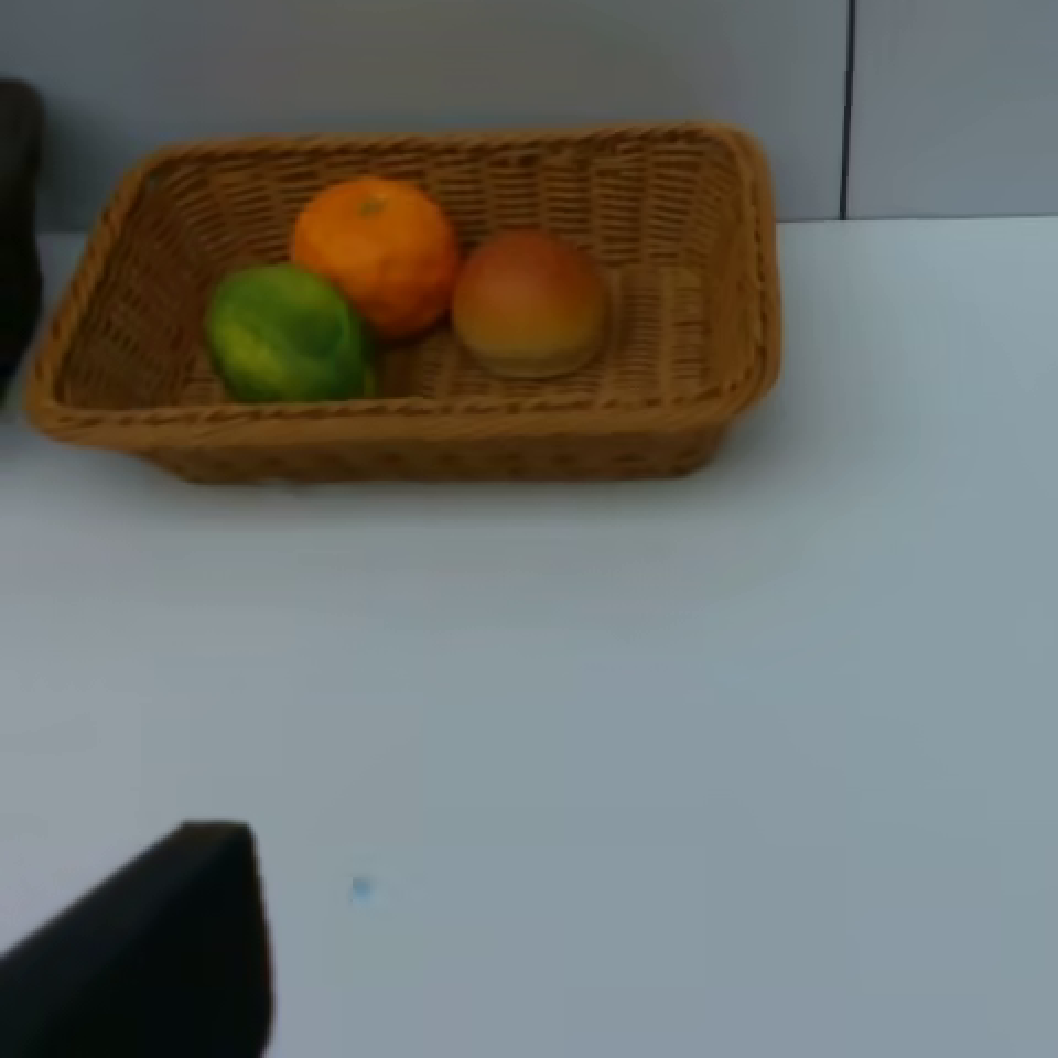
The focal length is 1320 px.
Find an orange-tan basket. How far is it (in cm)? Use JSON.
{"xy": [668, 203], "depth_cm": 62.6}
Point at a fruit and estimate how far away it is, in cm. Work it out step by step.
Location: (369, 232)
Endpoints: (320, 193), (448, 304)
Apparent size = √((448 - 320)² + (304 - 193)²) = 169 px
Real size ≈ 7.2 cm
Depth = focal length × real size / apparent size = 1320 × 7.2 / 169 = 56.2 cm
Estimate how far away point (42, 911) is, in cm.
44.8
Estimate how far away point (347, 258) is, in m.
0.572
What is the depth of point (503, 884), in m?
0.446
